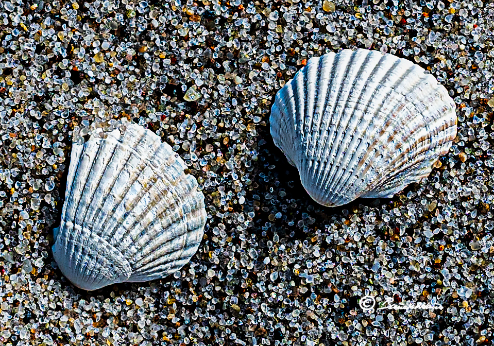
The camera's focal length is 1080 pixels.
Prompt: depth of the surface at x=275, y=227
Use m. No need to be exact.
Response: 0.11

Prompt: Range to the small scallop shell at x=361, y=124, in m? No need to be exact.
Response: 0.10

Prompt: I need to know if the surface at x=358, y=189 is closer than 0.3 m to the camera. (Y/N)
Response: Y

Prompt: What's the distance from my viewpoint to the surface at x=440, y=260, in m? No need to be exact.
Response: 0.11

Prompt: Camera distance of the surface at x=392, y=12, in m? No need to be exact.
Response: 0.11

